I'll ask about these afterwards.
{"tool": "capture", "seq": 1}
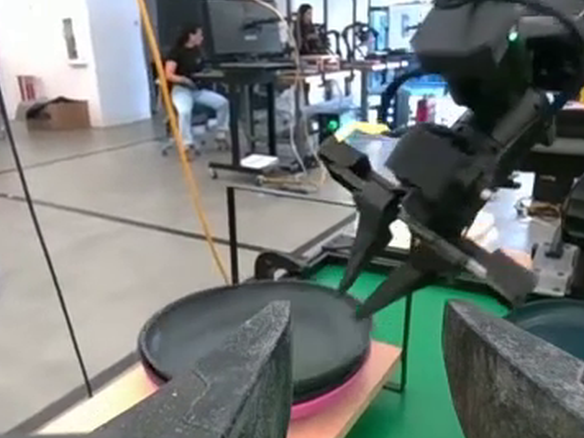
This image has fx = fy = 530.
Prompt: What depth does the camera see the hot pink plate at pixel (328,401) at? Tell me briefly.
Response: Roughly 40.6 cm.

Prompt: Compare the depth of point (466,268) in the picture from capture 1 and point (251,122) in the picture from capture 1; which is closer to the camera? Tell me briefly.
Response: That's point (466,268) in the picture from capture 1.

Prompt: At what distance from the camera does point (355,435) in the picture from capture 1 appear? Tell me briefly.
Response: It's roughly 45.3 cm from the lens.

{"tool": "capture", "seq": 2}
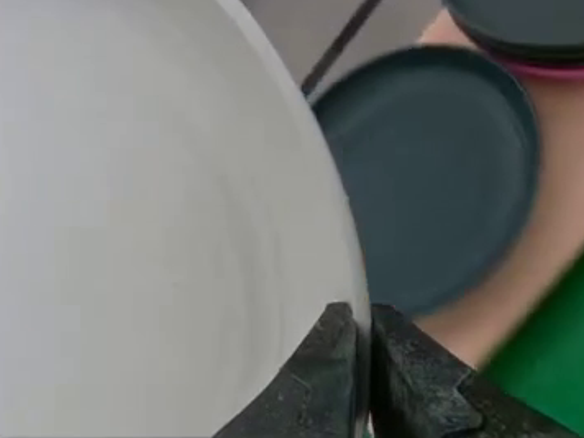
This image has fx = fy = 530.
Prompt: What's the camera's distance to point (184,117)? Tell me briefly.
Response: Its depth is about 13.3 cm.

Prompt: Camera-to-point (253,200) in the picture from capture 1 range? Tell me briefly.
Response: 397.3 cm or so.

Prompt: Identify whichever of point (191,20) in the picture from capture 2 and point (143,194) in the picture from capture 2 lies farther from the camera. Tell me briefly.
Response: Point (143,194) in the picture from capture 2, it's more distant.

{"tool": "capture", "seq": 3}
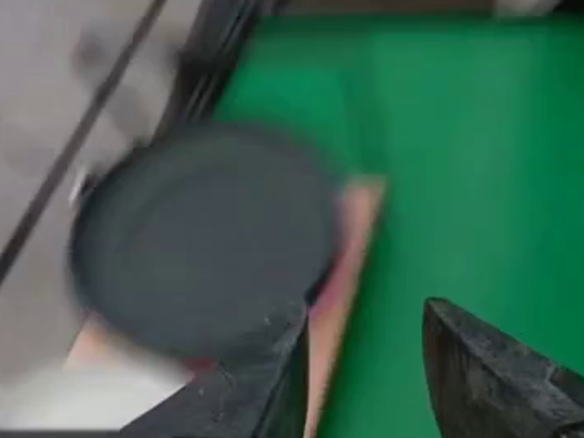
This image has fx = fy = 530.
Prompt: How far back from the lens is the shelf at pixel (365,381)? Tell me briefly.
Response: The depth is 36.8 cm.

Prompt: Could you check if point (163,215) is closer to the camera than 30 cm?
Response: no

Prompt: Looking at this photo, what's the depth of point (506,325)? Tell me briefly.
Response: Roughly 35.9 cm from the viewpoint.

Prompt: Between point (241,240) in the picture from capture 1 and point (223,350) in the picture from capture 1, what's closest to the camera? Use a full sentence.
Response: Point (223,350) in the picture from capture 1 is the nearer one.

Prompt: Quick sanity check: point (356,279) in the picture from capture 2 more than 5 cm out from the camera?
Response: yes

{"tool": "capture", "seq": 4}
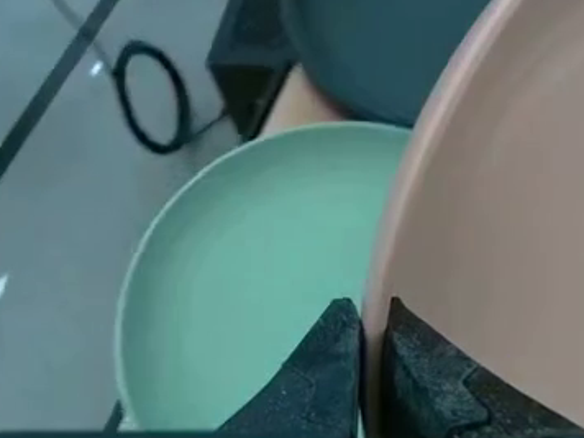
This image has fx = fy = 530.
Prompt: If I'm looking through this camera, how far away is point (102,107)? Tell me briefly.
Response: 158.8 cm, roughly.

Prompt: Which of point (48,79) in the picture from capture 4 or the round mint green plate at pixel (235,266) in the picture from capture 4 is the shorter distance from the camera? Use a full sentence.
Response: That would be the round mint green plate at pixel (235,266) in the picture from capture 4.

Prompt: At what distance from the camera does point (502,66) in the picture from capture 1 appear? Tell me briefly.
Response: 32.1 cm.

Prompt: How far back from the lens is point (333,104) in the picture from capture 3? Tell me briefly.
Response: I'd say 51.1 cm.

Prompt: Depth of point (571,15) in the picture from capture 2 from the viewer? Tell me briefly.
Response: Its depth is about 29.3 cm.

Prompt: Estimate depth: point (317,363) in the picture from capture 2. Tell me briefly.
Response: It's 7.5 cm away.

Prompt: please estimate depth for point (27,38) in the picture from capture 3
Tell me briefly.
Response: Depth: 226.8 cm.

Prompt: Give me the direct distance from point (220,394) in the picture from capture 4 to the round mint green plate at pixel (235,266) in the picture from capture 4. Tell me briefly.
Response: That's roughly 5.8 cm.

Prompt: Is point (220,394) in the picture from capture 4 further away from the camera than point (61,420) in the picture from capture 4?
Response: no

